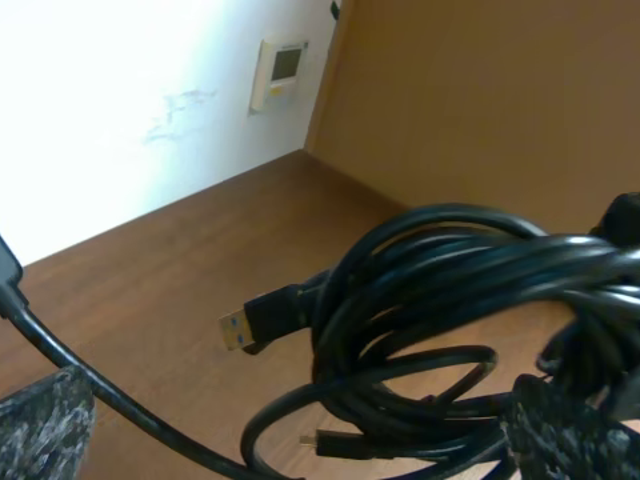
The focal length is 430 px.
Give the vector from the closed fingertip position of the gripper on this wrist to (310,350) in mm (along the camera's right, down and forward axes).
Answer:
(-10, 110, 472)

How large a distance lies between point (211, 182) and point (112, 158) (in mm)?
229

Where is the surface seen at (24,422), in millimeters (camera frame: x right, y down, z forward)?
(-49, 30, 70)

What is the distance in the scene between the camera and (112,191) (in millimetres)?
605

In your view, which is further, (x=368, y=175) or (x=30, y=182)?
(x=368, y=175)

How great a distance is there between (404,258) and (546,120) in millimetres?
780

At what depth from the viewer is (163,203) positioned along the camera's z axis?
71.0 cm

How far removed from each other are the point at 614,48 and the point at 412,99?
13.09 inches

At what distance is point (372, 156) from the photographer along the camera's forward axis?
0.95 m

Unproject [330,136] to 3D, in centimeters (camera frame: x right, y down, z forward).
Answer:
(2.3, -23.7, 99.4)

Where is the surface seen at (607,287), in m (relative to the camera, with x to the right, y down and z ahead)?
(0.075, 0.012, 0.114)

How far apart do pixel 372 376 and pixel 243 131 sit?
733 mm

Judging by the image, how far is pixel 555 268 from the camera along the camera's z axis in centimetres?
10.4

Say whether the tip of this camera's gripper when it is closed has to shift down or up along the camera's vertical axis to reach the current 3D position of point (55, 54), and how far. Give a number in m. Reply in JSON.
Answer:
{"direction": "up", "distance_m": 0.230}

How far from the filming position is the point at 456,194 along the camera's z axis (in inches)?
34.91

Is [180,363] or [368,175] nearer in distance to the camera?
[180,363]

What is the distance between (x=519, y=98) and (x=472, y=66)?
10.2 cm

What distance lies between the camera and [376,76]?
2.921 feet

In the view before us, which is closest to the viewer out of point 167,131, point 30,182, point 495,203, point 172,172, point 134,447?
point 134,447

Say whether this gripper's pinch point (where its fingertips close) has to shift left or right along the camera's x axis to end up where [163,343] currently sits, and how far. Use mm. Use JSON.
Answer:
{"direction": "left", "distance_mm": 184}

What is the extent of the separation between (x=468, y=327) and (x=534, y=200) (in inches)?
11.78

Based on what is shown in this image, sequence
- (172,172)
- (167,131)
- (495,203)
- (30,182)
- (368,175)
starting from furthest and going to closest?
(368,175) → (495,203) → (172,172) → (167,131) → (30,182)

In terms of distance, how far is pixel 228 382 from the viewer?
0.50 meters

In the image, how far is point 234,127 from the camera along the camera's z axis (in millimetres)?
768

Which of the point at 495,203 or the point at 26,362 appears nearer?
the point at 26,362

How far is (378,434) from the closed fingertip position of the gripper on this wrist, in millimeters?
58

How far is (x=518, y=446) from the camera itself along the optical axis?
9.3cm
